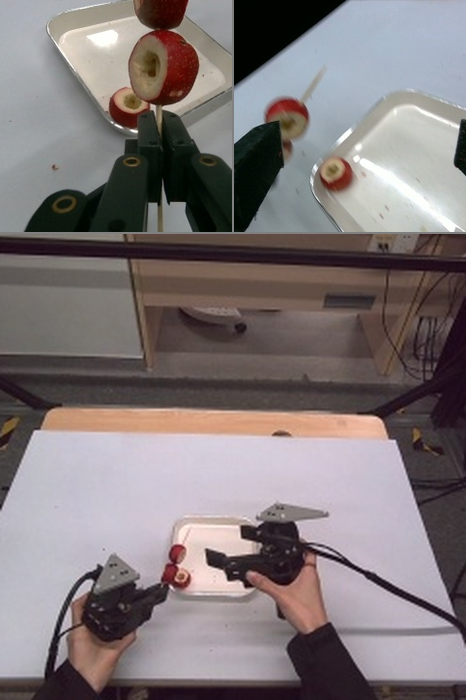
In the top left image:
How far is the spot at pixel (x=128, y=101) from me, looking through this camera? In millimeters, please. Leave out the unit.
155
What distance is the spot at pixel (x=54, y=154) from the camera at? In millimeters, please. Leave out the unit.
146
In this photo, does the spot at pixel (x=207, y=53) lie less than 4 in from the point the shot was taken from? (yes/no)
No
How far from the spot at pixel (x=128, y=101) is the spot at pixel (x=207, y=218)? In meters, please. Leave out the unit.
0.105
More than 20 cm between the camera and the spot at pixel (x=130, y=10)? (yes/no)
Yes
